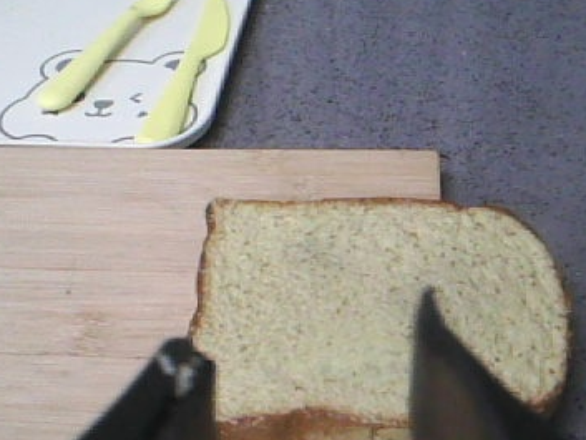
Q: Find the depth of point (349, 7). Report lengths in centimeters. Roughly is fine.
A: Roughly 54 cm from the viewpoint.
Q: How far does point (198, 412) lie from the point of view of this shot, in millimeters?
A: Maybe 100 mm.
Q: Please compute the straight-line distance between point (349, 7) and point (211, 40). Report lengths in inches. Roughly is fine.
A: Best guess: 4 in.
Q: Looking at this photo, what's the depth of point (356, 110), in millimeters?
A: Depth: 454 mm.
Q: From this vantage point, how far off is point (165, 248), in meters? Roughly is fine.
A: It's 0.37 m away.
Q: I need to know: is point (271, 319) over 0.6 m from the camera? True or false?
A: False.
